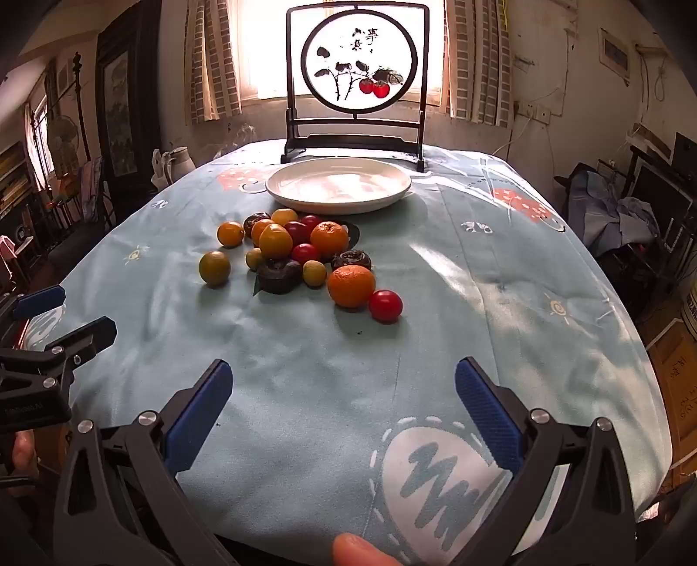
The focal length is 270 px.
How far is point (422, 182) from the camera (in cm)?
51.1
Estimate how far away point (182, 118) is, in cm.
116.9
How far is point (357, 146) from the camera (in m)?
0.633
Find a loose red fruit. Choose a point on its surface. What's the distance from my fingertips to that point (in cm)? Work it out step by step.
Where the fingertips would meet: at (347, 358), depth ≈ 12.9 cm
Loose red fruit: at (386, 305), depth ≈ 23.3 cm
Forward = object depth - fingertip depth = 23.3 - 12.9 = 10.4 cm
Right of the fingertips ≈ 3.5 cm
Down from the fingertips ≈ -1.8 cm
Total distance = √(forward² + right² + down²) = √(10.4² + 3.5² + (-1.8)²) = 11.1 cm
